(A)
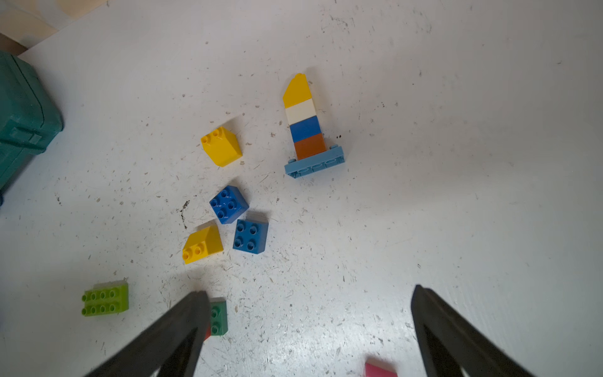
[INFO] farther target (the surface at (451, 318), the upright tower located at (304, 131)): the upright tower located at (304, 131)
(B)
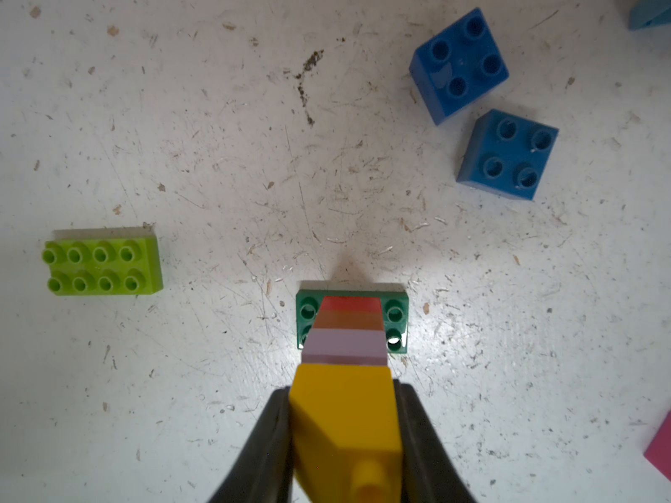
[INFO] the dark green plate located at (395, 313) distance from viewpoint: 16 cm
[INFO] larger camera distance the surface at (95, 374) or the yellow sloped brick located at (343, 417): the surface at (95, 374)
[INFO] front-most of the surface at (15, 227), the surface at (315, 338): the surface at (315, 338)
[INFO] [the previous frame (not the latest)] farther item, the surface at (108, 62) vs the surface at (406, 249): the surface at (108, 62)
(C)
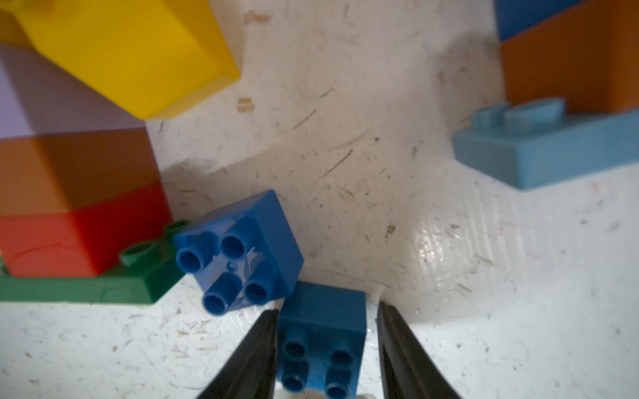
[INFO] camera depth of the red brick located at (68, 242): 7 cm
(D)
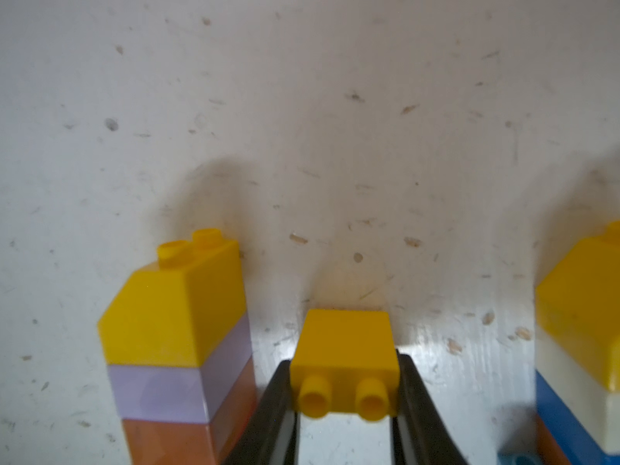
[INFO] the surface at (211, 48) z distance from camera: 10 cm
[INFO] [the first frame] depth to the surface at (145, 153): 32 cm
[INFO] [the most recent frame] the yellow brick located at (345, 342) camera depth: 8 cm
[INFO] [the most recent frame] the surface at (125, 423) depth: 9 cm
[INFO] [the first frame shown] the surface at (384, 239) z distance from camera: 23 cm
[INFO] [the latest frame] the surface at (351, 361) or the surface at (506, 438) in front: the surface at (351, 361)
